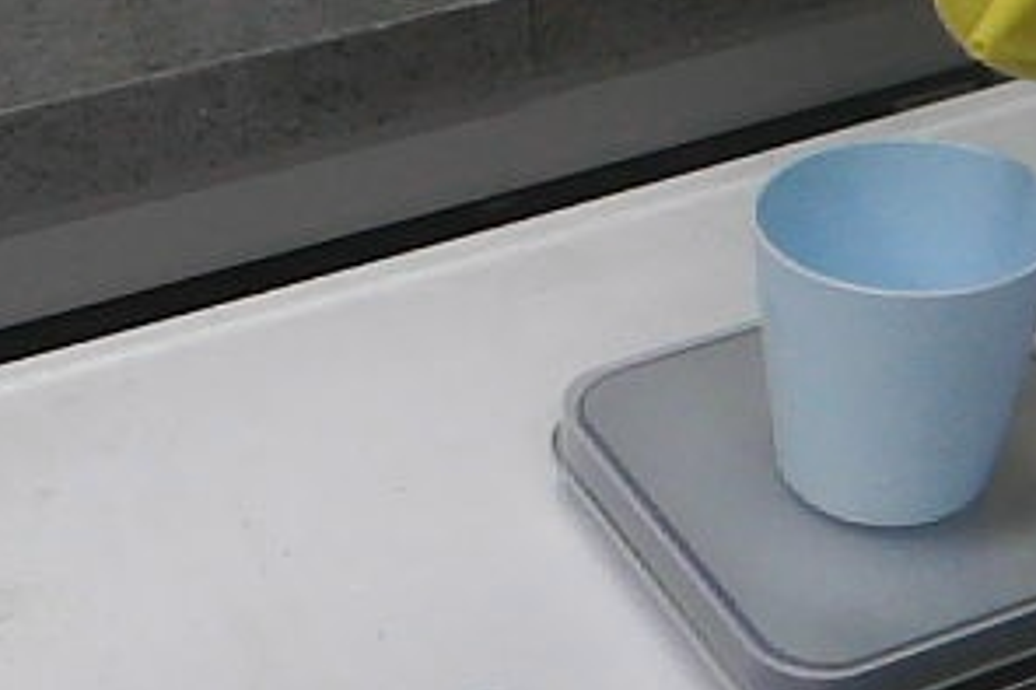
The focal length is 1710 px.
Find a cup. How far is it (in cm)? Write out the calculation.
Pixel: (904, 250)
Edge pixels: (911, 141), (911, 523)
Apparent size = 523 − 141 = 382 px
Real size ≈ 10.0 cm
Distance from the camera = focal length × real size / apparent size = 1710 × 10.0 / 382 = 44.8 cm
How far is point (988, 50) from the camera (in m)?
0.424
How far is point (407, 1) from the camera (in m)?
0.611
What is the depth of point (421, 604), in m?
0.505
